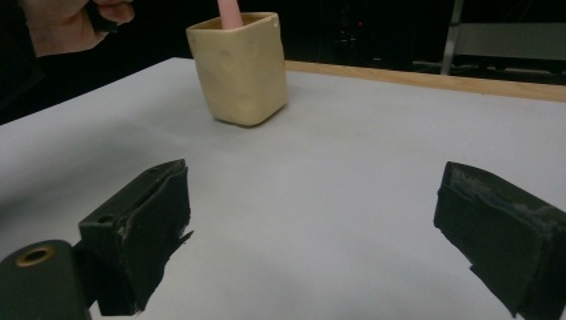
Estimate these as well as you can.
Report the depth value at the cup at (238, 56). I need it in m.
Approx. 0.289 m.

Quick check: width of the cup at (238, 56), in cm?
Approx. 9.8 cm.

